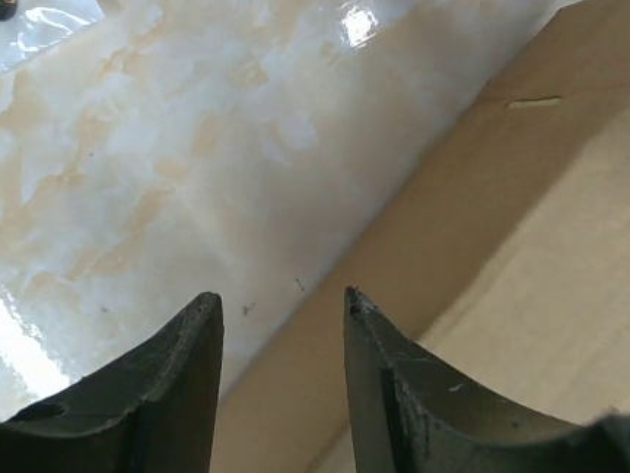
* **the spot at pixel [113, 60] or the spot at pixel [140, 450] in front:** The spot at pixel [140, 450].
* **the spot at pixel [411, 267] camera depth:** 17.1 centimeters.
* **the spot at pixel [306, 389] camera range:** 17.4 centimeters.
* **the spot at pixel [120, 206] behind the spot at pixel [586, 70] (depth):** 3.8 centimeters.
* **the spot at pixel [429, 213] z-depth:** 18.9 centimeters.
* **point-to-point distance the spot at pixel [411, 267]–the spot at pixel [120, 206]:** 10.7 centimeters.
